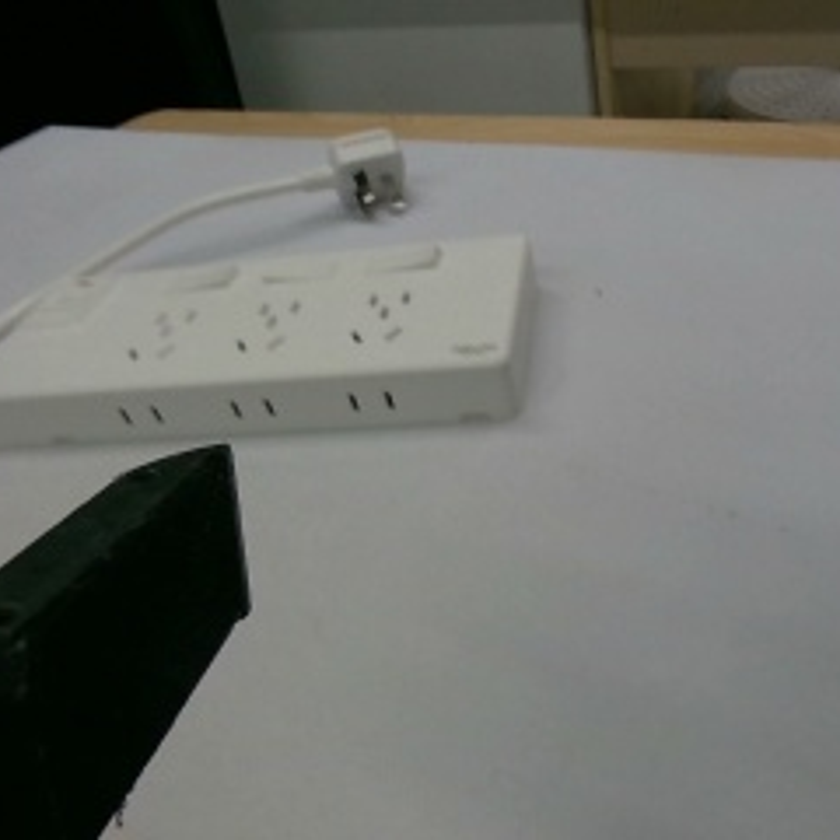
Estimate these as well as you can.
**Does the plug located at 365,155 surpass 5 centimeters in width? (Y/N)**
N

